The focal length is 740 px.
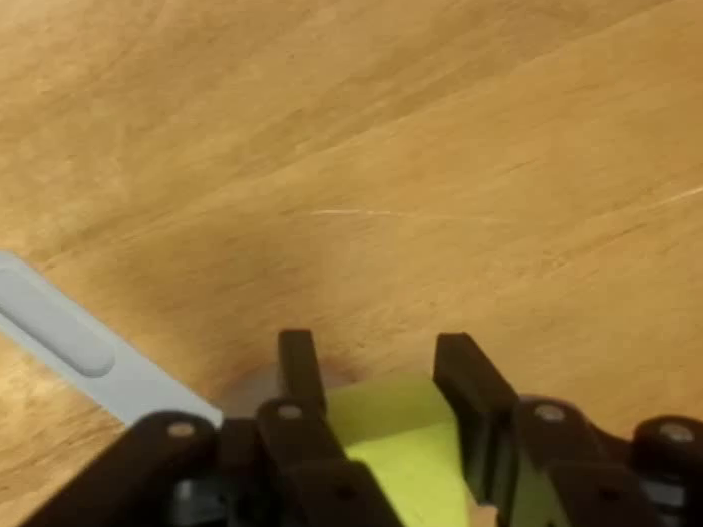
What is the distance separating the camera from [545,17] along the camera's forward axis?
0.917ft

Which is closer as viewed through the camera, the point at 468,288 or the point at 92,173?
the point at 92,173

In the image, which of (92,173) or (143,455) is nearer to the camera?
(143,455)

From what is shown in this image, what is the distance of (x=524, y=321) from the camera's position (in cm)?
29.5

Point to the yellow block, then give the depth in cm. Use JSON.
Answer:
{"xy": [413, 473], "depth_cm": 14.4}

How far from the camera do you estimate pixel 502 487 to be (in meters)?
0.14

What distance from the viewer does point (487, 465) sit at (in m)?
0.14

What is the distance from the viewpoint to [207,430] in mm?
117

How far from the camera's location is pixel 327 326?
0.893ft

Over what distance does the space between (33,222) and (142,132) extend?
1.89 inches

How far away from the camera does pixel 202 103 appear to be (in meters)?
0.25

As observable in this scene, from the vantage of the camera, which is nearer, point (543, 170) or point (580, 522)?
point (580, 522)

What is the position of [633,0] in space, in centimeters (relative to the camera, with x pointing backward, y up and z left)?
(-28.8, 9.4, -10.0)

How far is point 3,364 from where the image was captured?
0.786 ft

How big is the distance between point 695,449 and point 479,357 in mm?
44

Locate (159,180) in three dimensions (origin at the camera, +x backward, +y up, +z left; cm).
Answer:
(-24.7, 2.9, 6.6)

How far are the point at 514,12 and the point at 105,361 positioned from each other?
0.615ft

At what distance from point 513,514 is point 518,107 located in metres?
0.19
